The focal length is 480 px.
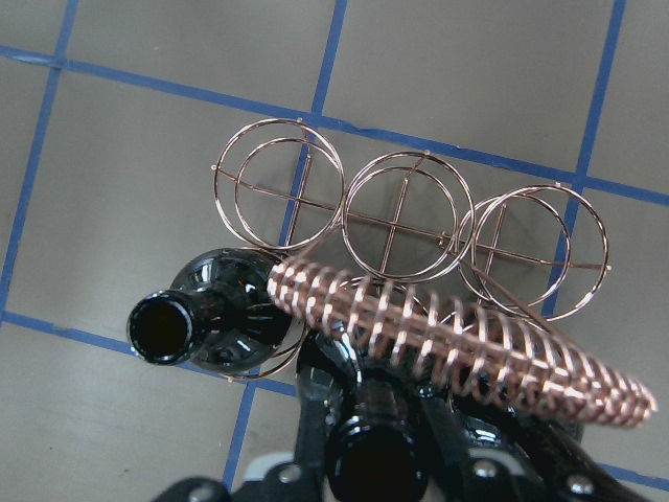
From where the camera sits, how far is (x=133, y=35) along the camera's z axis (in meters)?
0.44

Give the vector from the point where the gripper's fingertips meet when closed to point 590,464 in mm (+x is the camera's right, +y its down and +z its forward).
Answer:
(86, 24, 28)

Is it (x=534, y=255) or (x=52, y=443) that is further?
(x=52, y=443)

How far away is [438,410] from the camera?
146 millimetres

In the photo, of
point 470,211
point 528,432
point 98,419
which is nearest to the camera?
point 528,432

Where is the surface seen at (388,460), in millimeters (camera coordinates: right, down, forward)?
(13, 56, 128)

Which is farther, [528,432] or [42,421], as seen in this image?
[42,421]

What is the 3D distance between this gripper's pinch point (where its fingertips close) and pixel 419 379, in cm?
3.0

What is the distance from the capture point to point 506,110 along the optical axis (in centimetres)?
41.8

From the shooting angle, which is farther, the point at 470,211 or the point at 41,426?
the point at 41,426

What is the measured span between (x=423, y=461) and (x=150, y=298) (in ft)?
0.37

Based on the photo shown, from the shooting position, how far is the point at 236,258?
27.2 centimetres

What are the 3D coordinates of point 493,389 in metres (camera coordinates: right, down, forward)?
(0.035, 0.032, 0.110)

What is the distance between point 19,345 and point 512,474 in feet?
1.56

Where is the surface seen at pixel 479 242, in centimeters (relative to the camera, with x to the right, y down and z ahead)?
(12.0, -0.5, 41.9)

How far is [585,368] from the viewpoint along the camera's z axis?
110 mm

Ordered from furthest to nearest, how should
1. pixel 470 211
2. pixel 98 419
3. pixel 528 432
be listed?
pixel 98 419 > pixel 470 211 > pixel 528 432

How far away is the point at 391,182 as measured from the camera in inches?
16.66

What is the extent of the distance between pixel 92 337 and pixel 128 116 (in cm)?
20.4

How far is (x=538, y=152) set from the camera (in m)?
0.42

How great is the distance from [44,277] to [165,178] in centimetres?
14.6

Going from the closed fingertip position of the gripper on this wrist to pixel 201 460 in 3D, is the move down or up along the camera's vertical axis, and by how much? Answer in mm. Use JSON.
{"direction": "down", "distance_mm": 132}

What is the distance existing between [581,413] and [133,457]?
43.9 centimetres

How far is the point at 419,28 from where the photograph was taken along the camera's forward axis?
1.385ft

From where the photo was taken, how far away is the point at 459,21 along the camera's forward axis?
0.42 m

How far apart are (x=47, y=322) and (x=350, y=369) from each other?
1.234 feet

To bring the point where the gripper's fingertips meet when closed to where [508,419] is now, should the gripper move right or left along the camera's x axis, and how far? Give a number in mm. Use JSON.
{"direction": "right", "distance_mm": 74}
